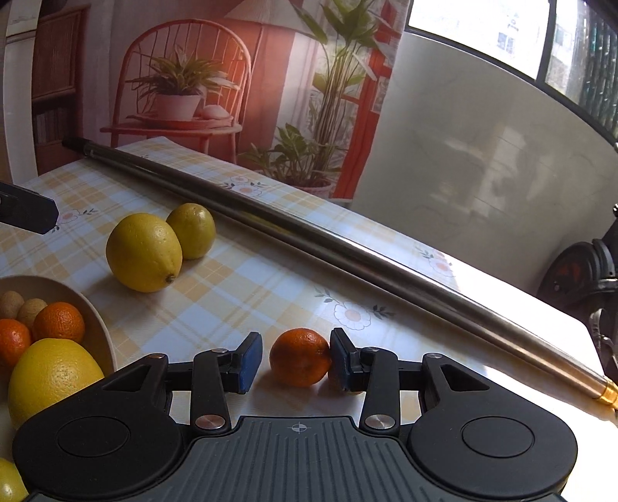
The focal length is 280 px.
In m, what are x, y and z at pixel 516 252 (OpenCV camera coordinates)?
(1.043, -0.085, 1.069)

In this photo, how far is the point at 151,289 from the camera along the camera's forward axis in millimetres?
187

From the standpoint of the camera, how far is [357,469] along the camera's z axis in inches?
1.68

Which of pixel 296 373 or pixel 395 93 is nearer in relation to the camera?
pixel 296 373

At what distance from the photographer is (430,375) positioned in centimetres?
7.5

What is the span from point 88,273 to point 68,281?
0.068ft

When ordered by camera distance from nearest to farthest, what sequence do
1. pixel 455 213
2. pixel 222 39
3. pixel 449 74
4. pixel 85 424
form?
pixel 85 424 → pixel 222 39 → pixel 449 74 → pixel 455 213

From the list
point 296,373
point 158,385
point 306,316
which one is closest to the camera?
point 158,385

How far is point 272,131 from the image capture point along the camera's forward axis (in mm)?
884

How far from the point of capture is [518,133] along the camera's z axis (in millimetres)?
833

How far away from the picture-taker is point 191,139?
801 millimetres

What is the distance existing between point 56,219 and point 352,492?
168 mm

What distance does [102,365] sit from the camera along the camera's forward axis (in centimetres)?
12.5

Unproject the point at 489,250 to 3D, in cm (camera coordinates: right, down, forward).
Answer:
(91.8, -9.6, 114.4)

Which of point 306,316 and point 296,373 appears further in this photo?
point 306,316

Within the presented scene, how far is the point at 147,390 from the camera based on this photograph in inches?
2.54

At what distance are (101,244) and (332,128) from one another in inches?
35.42

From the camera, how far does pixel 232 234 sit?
28.2cm

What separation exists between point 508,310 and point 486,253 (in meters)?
1.100

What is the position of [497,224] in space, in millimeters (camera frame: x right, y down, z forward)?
(921, -207, 1071)

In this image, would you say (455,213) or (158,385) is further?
(455,213)

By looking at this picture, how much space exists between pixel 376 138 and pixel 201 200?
1.074 m

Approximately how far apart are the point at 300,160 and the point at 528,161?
98.9 centimetres
